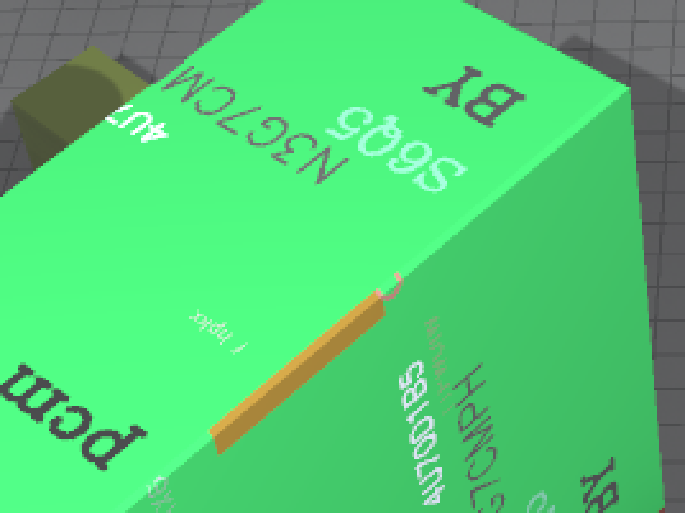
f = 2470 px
real distance pixel (642, 350) to pixel (481, 26): 0.058 m.
pixel (650, 491) camera range: 0.392 m.
pixel (394, 210) camera depth: 0.322 m.
pixel (410, 289) camera range: 0.317 m.
camera-to-pixel (481, 26) distance: 0.345 m.
pixel (420, 139) distance from lens: 0.331 m.
Euclidean pixel (410, 289)–pixel (394, 210): 0.012 m.
